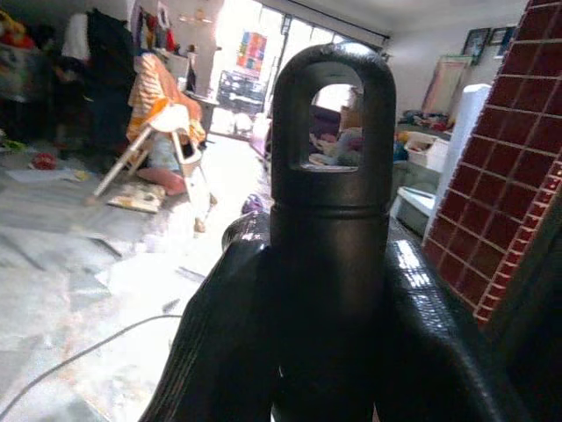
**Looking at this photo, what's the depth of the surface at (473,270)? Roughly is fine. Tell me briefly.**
I'd say 57 cm.

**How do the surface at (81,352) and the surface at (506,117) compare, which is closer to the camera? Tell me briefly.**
The surface at (506,117) is the nearer one.

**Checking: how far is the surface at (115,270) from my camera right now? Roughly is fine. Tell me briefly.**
145 cm or so.

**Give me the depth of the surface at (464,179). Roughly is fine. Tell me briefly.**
62 cm or so.

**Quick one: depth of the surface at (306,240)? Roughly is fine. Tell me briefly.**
6 cm.

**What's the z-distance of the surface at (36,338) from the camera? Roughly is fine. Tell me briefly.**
Looks like 106 cm.

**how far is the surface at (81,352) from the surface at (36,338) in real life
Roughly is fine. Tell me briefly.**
Roughly 14 cm in a straight line.

